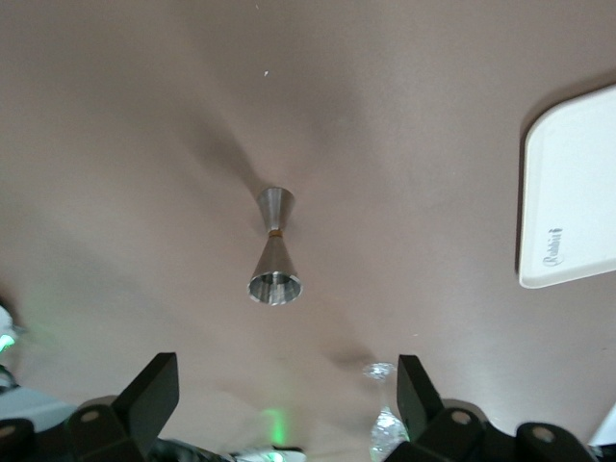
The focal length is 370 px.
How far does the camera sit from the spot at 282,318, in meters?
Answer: Somewhere near 0.585 meters.
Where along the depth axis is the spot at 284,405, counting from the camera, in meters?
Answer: Roughly 0.890 meters from the viewpoint.
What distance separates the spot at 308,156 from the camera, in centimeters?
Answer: I'd say 36.1 centimeters.
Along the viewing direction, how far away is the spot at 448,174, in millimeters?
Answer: The camera is 388 millimeters from the spot at 448,174.
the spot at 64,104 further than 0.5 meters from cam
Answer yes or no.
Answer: no
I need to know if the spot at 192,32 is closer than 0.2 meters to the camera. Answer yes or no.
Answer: no
